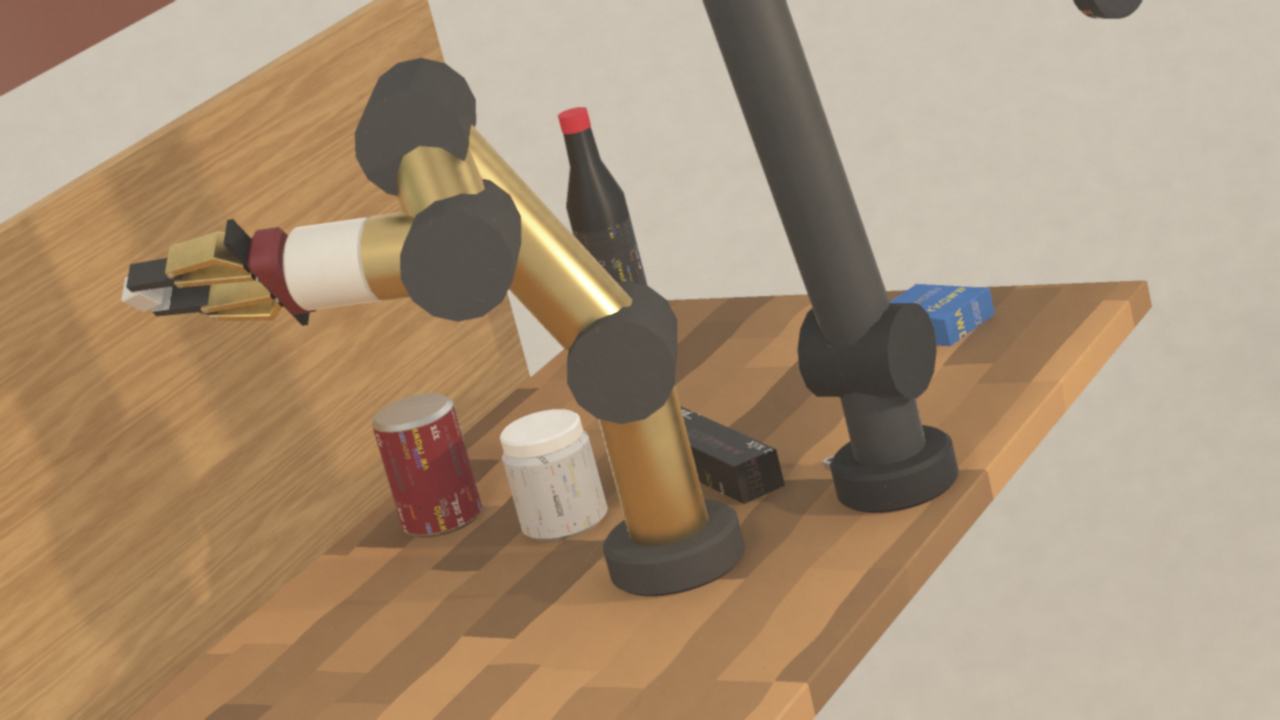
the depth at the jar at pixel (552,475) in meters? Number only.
2.52
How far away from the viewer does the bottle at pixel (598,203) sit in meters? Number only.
2.94
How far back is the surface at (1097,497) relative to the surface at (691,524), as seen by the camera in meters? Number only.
1.73
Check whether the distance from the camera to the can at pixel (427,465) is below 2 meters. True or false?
false
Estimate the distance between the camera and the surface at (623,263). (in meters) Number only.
2.96
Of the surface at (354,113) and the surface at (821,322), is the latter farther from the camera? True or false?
false
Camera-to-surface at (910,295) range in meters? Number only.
2.82
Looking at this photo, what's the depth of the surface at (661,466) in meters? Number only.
2.38
